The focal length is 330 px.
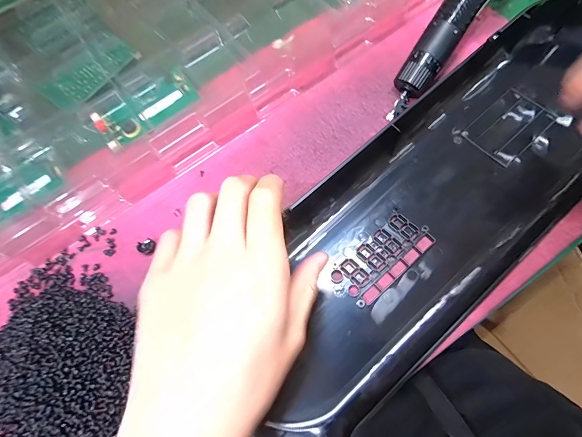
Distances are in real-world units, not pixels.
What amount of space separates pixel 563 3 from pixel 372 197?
9.99 inches

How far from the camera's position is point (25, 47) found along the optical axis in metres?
0.386

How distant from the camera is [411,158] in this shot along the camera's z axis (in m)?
0.309

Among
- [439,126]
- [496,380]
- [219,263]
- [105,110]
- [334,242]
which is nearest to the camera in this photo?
[219,263]

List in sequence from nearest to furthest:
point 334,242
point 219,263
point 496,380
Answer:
1. point 219,263
2. point 334,242
3. point 496,380

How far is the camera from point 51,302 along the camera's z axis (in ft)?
0.918

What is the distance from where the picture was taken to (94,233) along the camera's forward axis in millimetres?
308

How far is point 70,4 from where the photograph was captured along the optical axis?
40.5 cm

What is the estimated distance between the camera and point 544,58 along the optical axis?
34.3cm

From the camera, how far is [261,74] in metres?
0.360

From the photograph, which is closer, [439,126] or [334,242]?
[334,242]

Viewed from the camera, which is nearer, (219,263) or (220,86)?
(219,263)

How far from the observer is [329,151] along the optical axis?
0.323 metres

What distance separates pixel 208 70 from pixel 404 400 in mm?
430

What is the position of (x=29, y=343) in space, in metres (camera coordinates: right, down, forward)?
(-0.204, 0.097, 0.261)

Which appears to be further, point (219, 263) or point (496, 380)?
point (496, 380)

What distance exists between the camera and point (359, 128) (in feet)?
1.082

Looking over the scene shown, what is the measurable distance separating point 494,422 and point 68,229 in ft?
1.550

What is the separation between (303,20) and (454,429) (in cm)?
49.3

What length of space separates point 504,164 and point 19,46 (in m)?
0.530

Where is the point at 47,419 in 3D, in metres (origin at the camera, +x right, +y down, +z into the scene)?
(-0.177, 0.146, 0.243)

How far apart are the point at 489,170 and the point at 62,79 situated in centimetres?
44.8

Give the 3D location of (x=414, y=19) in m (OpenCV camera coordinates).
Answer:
(0.137, -0.221, 0.372)
